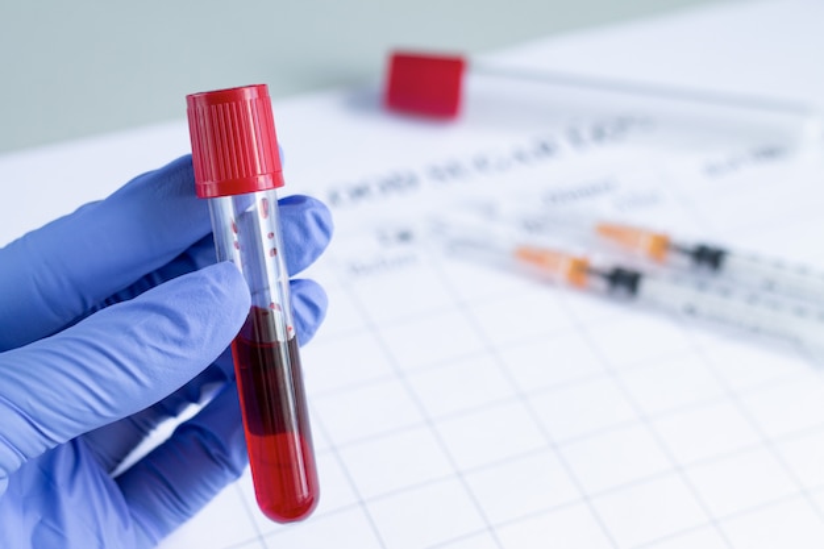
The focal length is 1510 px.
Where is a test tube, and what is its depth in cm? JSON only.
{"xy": [261, 262], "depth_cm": 28.3}
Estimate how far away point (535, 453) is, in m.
0.319
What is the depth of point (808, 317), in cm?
34.7
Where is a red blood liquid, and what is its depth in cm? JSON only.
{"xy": [274, 421], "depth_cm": 28.3}
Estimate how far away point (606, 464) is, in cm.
31.7
